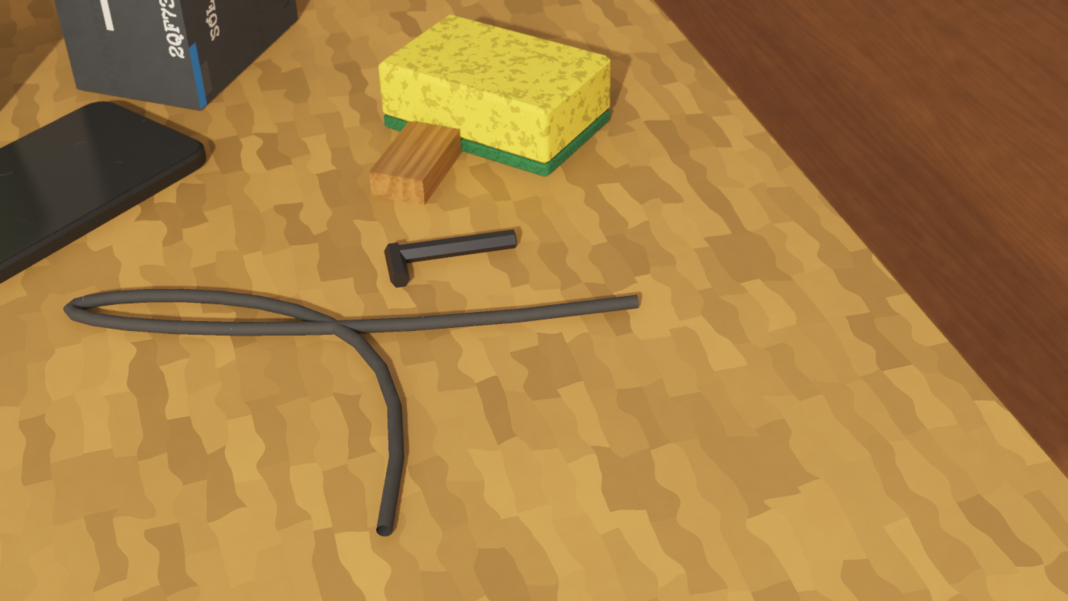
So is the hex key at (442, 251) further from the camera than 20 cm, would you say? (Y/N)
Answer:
Y.
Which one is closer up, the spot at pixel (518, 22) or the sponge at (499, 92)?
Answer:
The sponge at (499, 92).
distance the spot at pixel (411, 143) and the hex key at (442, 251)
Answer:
~7.0 cm.
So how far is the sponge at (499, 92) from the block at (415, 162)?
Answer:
~4.6 cm.
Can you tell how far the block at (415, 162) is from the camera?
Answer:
~57.8 cm.
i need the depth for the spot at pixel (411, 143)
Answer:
~59.1 cm.
